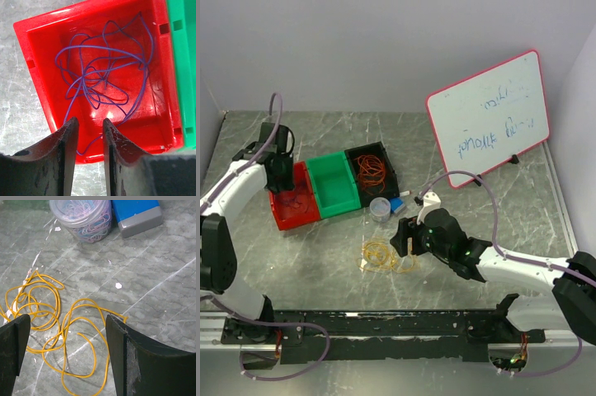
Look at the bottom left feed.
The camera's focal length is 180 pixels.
Q1. how far left-right is the blue box at pixel 136,212 relative to the hand
A1. right by 7.0 centimetres

Q2. Determine if the end effector, advanced 20 centimetres along its pointing direction, would still be short of the blue box at pixel 136,212.
A2. no

